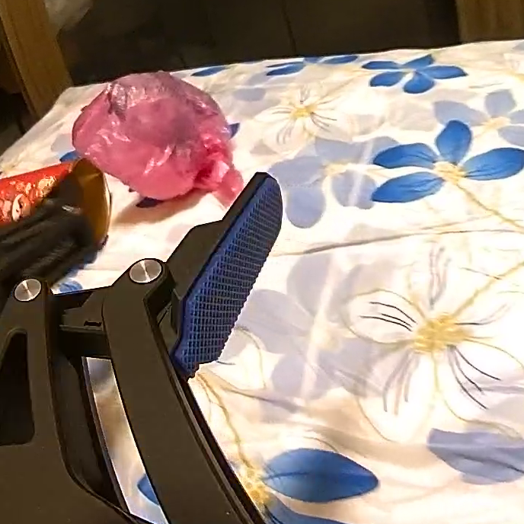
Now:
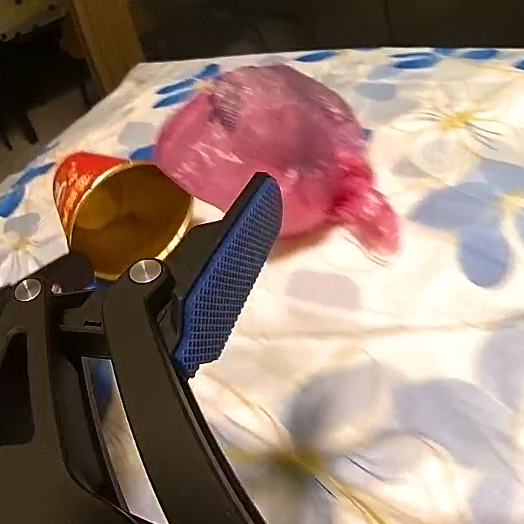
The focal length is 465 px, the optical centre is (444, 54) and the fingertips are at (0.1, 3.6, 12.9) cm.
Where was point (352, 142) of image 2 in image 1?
[216, 128]
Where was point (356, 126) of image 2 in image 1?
[222, 118]
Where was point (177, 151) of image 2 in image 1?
[87, 136]
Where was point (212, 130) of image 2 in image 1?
[111, 119]
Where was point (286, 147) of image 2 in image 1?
[163, 132]
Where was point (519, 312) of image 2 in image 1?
[322, 244]
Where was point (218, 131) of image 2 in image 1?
[115, 120]
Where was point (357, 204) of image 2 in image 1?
[216, 172]
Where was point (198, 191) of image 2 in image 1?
[105, 167]
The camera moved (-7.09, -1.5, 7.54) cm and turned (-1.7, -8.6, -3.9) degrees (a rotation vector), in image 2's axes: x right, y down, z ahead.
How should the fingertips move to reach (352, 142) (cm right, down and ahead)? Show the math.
Same point in image 1: (216, 128)
Lens distortion: too large to triangulate
Depth by eye ~ 24.8 cm
Right of the camera = (x - centre x) * depth / focal length = (352 - 444) * 24.8 / 465 = -4.9 cm
Down from the camera = (y - centre y) * depth / focal length = (142 - 54) * 24.8 / 465 = 4.7 cm
From the fingertips = (right, down, depth) - fingertips = (-4.9, 4.7, 24.8) - (0.1, 3.6, 12.9) = (-5.0, 1.1, 11.9) cm
Between the fingers? no
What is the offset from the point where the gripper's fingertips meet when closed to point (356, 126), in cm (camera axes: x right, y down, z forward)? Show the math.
Same point in image 1: (222, 118)
Lens distortion: too large to triangulate
Depth by eye ~ 25.8 cm
Right of the camera ~ -5.0 cm
Down from the camera ~ 4.1 cm
From the fingertips = (right, down, depth) - fingertips = (-5.0, 4.1, 25.8) - (0.1, 3.6, 12.9) = (-5.1, 0.5, 12.9) cm
Between the fingers? no
